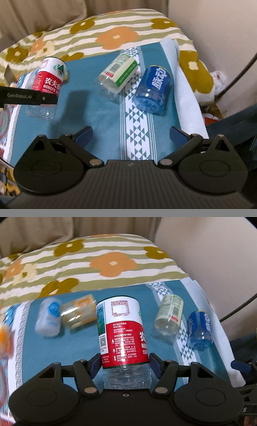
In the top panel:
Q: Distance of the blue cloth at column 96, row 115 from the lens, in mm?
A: 272 millimeters
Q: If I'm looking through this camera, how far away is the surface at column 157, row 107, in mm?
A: 224 millimeters
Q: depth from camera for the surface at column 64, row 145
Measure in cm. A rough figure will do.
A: 7 centimeters
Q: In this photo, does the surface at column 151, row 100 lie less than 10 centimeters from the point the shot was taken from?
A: no
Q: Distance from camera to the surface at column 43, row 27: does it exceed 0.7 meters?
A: yes
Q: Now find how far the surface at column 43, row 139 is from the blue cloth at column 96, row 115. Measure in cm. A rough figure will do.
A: 20 centimeters
